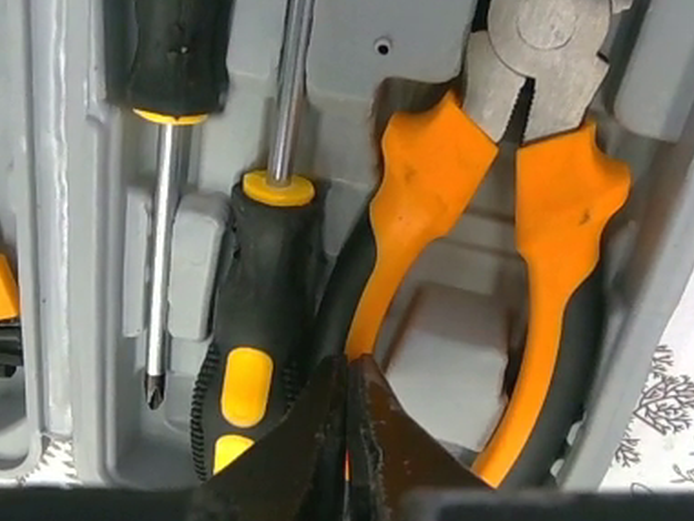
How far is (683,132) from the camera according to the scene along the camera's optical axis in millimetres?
125

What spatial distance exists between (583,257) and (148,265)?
0.09 metres

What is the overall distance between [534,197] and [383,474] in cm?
6.4

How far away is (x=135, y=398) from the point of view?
0.574 ft

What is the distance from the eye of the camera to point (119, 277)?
6.08 inches

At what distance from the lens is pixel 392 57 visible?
5.01 inches

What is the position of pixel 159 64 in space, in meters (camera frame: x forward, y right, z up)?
(0.129, -0.034, 0.035)

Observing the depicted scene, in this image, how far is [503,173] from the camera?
145 millimetres

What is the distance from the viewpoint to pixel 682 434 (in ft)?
0.56

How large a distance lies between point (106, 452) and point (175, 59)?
9.9 centimetres

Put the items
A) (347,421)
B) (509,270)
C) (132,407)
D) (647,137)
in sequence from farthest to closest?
(132,407) > (509,270) > (647,137) > (347,421)

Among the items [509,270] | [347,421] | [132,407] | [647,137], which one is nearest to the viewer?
[347,421]

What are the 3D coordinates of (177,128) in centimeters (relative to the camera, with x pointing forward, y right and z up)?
(14.0, -3.3, 2.6)

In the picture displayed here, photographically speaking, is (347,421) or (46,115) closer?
(347,421)

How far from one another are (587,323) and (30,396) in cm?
12.8

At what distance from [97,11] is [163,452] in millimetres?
109

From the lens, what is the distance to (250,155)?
14.6cm

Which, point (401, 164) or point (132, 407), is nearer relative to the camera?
point (401, 164)

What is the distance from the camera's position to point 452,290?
0.16m

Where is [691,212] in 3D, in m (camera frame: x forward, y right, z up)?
(0.124, 0.060, 0.008)

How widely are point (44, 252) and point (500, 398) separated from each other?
0.10 meters

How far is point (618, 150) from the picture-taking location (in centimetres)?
13.5

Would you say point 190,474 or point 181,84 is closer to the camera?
point 181,84
